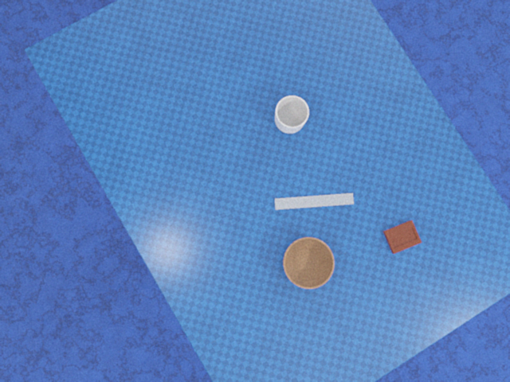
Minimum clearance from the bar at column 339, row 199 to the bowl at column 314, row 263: 8.2 cm
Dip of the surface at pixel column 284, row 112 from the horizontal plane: 1 degree
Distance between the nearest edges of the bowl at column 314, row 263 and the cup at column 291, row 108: 26.5 cm
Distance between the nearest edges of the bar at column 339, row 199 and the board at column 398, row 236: 9.9 cm
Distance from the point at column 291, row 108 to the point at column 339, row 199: 26.3 cm
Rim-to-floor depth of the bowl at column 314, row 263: 4.8 cm
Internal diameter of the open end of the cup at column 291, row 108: 7.5 cm
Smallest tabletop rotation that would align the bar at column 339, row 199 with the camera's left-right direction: 4 degrees
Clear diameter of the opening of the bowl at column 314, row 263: 11.3 cm
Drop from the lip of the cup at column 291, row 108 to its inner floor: 5.7 cm
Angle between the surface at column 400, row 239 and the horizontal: 1 degree
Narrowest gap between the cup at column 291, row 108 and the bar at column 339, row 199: 16.5 cm
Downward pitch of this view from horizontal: 83 degrees
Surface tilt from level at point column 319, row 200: 0 degrees
